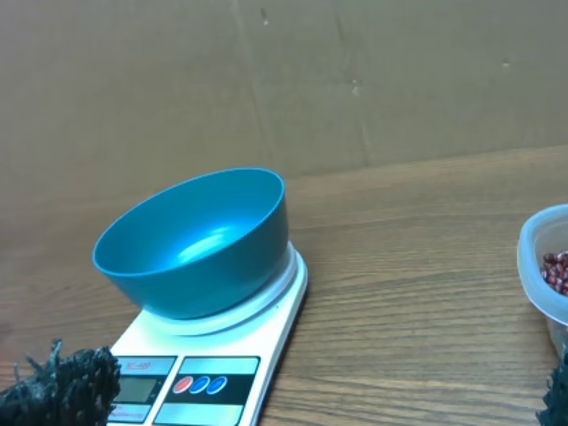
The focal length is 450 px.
If the camera panned left, would the blue bowl at x=185, y=247's distance from the centre of the view grow?
=> No.
Which way does the blue bowl at x=185, y=247 travel if it's shoved outward, away from the photo's middle, left or right?
=> Left.
